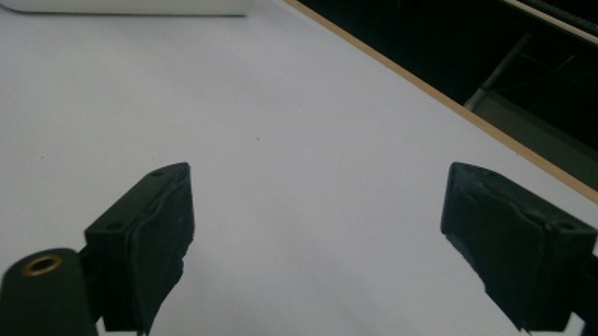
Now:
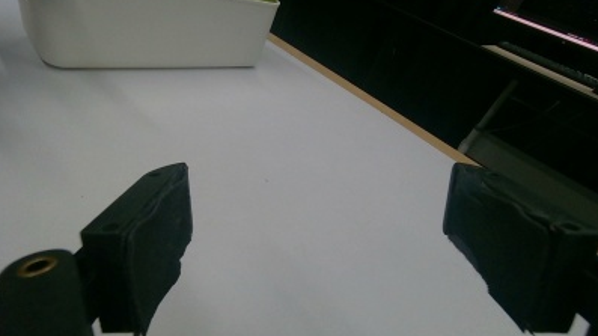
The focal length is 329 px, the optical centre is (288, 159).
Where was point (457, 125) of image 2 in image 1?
[463, 83]
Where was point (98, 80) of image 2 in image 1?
[66, 27]
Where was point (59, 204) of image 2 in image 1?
[14, 166]
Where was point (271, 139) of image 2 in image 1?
[264, 94]
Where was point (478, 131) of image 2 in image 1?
[483, 91]
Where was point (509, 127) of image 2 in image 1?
[517, 86]
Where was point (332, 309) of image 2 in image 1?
[329, 280]
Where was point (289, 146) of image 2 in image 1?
[285, 102]
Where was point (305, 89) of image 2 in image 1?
[302, 41]
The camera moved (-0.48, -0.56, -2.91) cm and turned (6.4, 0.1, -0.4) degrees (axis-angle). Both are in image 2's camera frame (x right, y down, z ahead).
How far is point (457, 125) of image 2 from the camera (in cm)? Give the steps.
In image 1: (463, 83)
Lens distortion: small
With the camera's turn undone = (463, 83) rotated by (-6.4, -0.1, 0.4) degrees = (459, 122)
Shift in y = 122 - 125 = -3 px, too small to triangulate
Depth ≈ 171.4 cm
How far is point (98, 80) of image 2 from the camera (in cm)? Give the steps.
In image 1: (66, 27)
Lens distortion: small
With the camera's turn undone = (66, 27) rotated by (-6.4, -0.1, 0.4) degrees = (74, 66)
Shift in x = 74 - 98 = -24 px
Pixels from centre = 74 - 288 = -214 px
Depth = (focal length × move right - pixels from centre × move ahead) / shift = (329 × (-0.48) - (-214) × (-2.91)) / (-24) = (-157.92 - 622.74) / (-24) = -780.66 / (-24) = 32.5 cm
